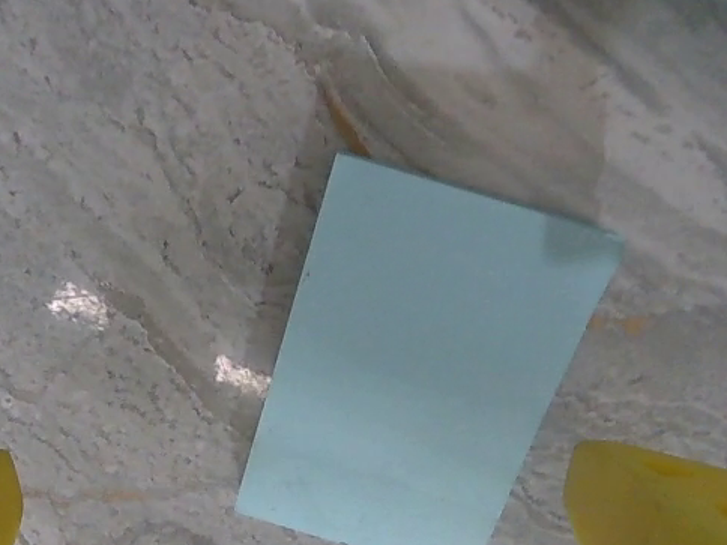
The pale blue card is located 0.035 metres from the end effector's fingertips.
